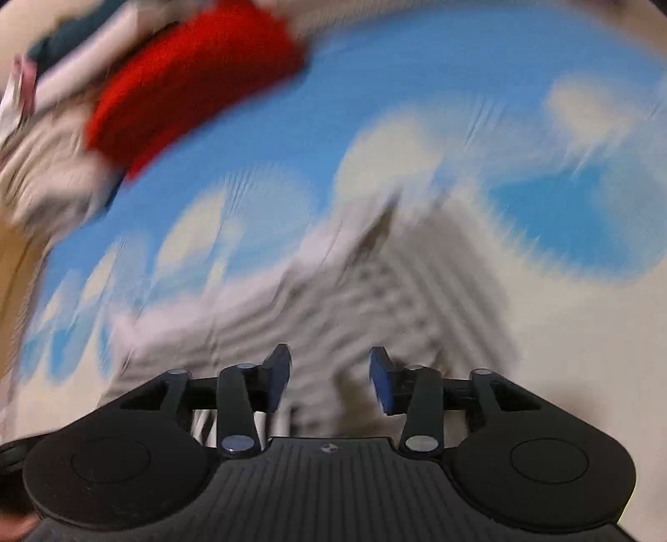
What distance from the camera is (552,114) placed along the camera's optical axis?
0.275m

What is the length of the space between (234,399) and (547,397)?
209 mm

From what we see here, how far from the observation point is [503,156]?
27.9 cm

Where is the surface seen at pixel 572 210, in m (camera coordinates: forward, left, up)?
(0.221, -0.223, 0.064)

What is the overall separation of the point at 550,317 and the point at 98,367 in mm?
593

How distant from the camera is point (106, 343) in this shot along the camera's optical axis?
40.9 centimetres

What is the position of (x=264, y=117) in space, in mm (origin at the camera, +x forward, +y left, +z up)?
(527, 127, 306)

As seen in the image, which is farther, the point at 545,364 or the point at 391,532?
the point at 545,364

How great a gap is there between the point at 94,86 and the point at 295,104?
60.8 cm

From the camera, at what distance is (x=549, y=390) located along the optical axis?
173 millimetres

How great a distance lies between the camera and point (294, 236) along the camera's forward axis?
0.340 meters

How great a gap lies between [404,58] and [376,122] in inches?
8.43

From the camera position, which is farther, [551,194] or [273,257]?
[273,257]

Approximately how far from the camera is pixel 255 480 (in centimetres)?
4.7

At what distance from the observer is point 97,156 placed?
60.4 centimetres

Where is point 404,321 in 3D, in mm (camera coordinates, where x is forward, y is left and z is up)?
(243, -58, -33)

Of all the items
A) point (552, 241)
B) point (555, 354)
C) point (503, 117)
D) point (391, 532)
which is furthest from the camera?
point (503, 117)

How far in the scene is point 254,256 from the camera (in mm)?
352

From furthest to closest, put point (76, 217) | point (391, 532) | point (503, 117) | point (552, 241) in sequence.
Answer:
point (76, 217)
point (503, 117)
point (552, 241)
point (391, 532)

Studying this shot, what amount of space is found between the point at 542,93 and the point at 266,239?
1.379 ft

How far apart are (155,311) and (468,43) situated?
682mm

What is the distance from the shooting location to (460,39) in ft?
1.411
